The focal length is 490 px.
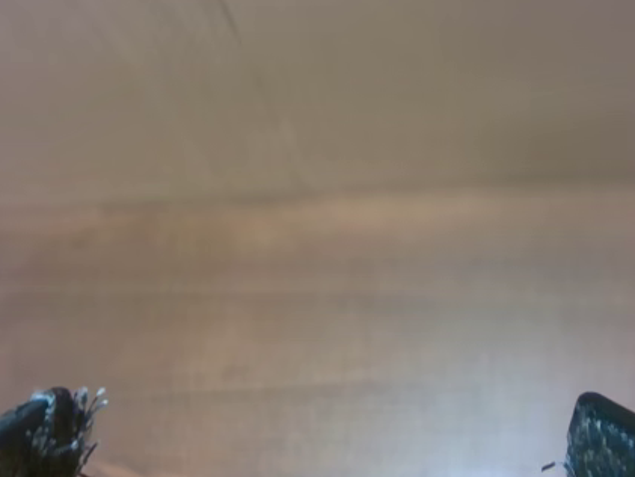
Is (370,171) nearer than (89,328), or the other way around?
(370,171)

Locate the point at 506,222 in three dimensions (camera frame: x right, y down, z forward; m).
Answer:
(0.220, -0.019, 0.563)

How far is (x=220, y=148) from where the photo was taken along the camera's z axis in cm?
65.1

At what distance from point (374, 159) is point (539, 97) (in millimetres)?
200

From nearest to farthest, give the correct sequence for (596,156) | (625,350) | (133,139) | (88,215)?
1. (625,350)
2. (596,156)
3. (133,139)
4. (88,215)

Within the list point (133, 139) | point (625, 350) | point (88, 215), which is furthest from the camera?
point (88, 215)

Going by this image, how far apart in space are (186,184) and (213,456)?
0.385 meters

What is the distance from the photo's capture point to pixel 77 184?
789 millimetres

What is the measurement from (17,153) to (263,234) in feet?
1.348

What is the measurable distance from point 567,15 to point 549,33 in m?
0.020

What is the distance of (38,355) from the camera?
2.214 feet

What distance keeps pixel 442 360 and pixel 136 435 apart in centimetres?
35.1

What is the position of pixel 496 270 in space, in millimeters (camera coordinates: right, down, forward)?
(198, 36, 533)

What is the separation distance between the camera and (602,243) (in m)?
0.511

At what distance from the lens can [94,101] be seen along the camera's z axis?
24.61 inches

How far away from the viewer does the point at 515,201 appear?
576 mm

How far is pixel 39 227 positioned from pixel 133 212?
0.190 meters

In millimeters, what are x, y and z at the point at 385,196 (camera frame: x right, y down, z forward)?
(90, -55, 643)

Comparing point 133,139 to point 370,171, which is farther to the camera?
point 133,139

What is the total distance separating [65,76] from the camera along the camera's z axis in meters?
0.601

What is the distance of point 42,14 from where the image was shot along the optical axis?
0.532m

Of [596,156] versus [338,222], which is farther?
[338,222]

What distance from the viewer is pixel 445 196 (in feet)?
2.012
